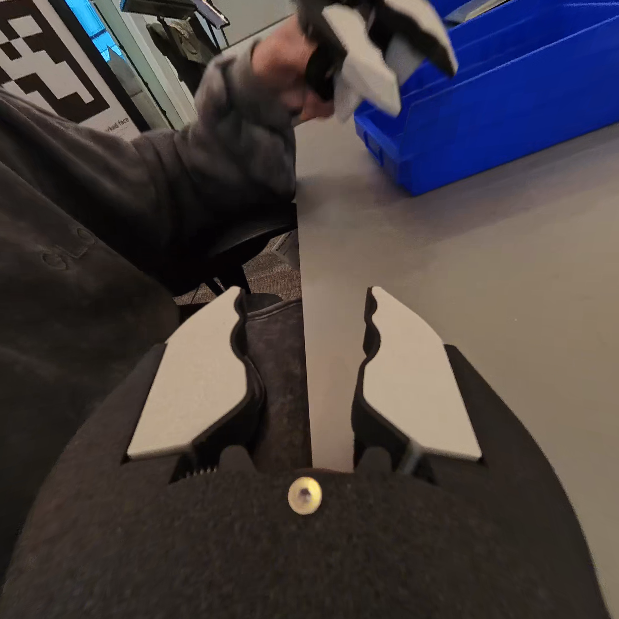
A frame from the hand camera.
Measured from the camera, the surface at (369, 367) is 0.08 m away.
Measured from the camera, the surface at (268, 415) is 0.27 m away.
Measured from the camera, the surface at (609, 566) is 0.12 m away.
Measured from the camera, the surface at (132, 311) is 0.28 m away.
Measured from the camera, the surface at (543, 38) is 0.38 m away.
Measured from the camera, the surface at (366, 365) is 0.08 m away.
